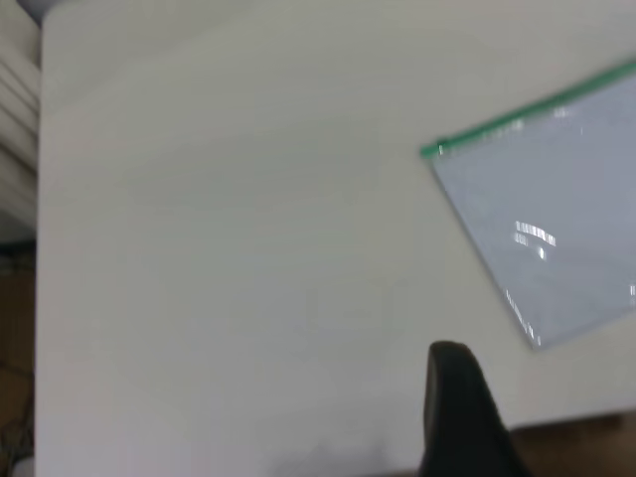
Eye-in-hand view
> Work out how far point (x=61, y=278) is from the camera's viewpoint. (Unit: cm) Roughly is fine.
64cm
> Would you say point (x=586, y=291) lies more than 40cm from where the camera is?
Yes
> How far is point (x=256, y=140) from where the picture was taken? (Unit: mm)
667mm
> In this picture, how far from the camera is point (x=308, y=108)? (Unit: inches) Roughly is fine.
26in
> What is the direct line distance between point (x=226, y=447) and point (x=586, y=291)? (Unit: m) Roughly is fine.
0.37m
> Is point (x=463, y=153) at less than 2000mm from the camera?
Yes
